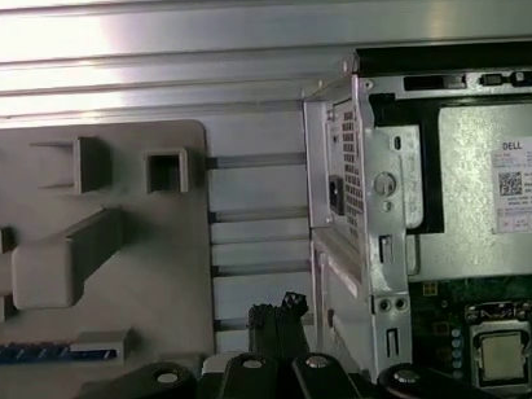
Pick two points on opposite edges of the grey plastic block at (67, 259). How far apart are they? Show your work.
Real span ≈ 3.0 cm
Endpoints: (57, 235), (82, 293)
Span in pixels = sqrt((82 - 57)^2 + (293 - 235)^2) = 63 px
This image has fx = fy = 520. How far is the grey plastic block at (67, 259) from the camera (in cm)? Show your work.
Distance from the camera = focal length * real span / span in pixels = 520 * 3.0 / 63 = 24.8 cm
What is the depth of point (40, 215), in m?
0.369
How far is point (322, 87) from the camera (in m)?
0.292
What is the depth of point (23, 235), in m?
0.368
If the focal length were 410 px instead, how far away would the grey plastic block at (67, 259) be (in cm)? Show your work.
Distance from the camera = focal length * real span / span in pixels = 410 * 3.0 / 63 = 19.5 cm
